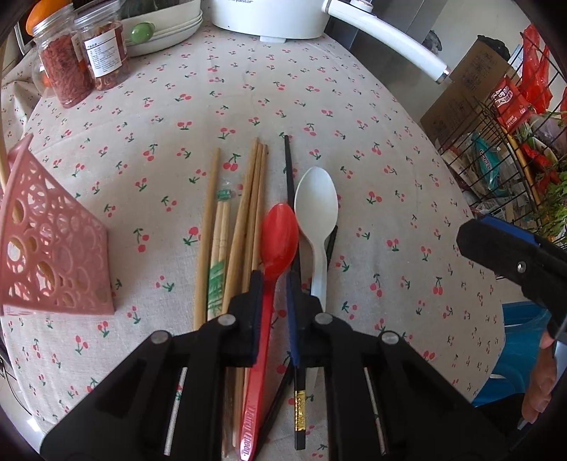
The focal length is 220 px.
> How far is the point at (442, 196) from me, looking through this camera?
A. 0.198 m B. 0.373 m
A.
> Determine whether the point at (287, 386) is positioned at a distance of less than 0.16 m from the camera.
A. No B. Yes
B.
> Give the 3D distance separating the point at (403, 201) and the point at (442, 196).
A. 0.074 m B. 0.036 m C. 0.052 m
A.
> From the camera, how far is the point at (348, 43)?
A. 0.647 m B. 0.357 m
B.
